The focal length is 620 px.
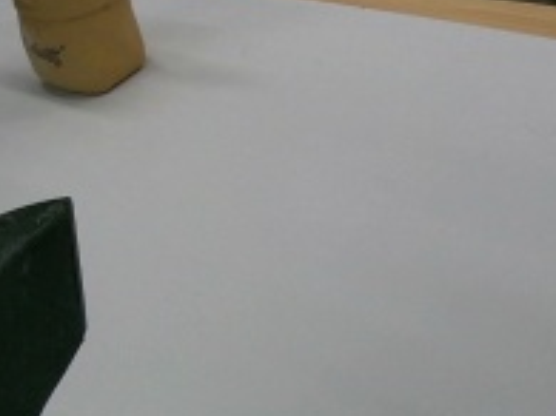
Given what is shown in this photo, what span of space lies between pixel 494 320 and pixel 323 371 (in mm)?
72

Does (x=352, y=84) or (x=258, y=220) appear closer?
(x=258, y=220)

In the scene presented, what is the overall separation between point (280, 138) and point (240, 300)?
12.3 centimetres

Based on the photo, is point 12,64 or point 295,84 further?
point 12,64

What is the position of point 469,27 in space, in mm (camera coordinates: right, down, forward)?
(140, -132, 442)

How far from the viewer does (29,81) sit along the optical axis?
469 mm

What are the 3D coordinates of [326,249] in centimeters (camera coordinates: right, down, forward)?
(2.3, 1.9, 29.0)

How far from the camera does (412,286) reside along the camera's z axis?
0.873 feet

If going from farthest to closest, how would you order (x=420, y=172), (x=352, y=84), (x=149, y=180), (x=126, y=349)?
(x=352, y=84) → (x=149, y=180) → (x=420, y=172) → (x=126, y=349)

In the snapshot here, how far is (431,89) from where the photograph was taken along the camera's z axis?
384mm

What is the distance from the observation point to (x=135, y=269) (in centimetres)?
29.9

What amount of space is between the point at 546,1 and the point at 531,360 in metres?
1.83

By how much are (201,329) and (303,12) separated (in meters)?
0.32

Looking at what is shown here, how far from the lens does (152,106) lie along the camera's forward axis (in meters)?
0.41

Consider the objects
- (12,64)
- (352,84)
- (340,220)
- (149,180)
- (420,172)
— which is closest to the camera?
(340,220)

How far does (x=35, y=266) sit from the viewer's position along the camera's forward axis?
7.8 centimetres

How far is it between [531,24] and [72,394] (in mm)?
413

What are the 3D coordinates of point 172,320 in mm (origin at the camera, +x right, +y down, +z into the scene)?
(-45, 48, 271)

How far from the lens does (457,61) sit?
0.41 m

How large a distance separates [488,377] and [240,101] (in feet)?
0.80

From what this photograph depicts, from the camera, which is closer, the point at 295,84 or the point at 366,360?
the point at 366,360

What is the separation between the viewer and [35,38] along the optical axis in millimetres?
416

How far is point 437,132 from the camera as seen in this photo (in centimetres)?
34.8
